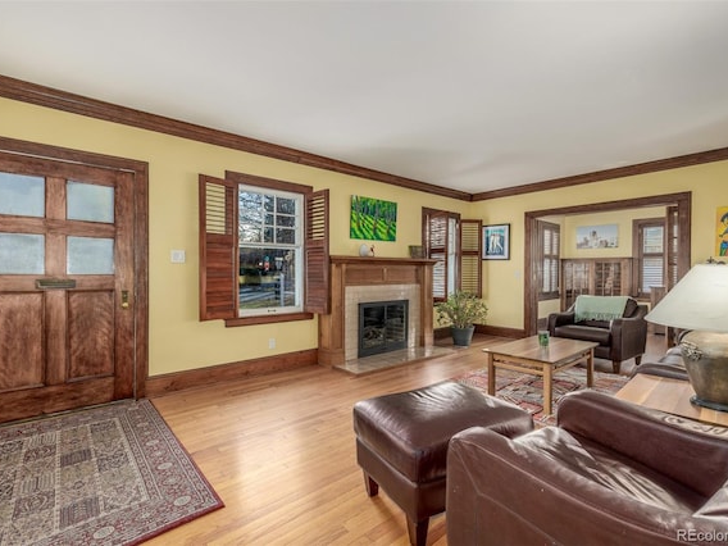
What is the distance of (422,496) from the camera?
1.55 meters

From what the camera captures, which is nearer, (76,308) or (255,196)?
(76,308)

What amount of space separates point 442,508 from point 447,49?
2553mm

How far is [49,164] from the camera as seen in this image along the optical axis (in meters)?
2.85

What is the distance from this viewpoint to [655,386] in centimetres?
213

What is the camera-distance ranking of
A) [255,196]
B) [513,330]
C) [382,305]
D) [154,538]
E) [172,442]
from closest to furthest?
[154,538]
[172,442]
[255,196]
[382,305]
[513,330]

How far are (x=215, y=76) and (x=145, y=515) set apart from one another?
2.78 metres

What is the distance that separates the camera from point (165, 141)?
11.3 feet

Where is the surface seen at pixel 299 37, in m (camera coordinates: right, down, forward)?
(-0.40, -1.43, 2.26)

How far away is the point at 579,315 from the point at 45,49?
601 cm

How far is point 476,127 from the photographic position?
3.73 meters

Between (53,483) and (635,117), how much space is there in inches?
202

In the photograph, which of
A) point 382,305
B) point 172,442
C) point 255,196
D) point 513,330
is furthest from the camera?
point 513,330

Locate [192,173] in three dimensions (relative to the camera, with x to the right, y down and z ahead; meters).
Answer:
(-1.70, -0.98, 3.63)

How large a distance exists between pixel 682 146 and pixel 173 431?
5.86 m

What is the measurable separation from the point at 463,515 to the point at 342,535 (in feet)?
2.49

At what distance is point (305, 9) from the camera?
201 cm

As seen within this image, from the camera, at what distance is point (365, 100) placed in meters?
3.12

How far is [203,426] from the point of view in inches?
109

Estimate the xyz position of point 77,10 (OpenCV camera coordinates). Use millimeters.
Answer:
(-1582, -1446, 1998)

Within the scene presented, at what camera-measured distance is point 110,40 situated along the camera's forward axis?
2258mm

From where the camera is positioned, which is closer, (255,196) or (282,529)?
(282,529)

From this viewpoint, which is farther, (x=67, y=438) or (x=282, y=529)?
(x=67, y=438)
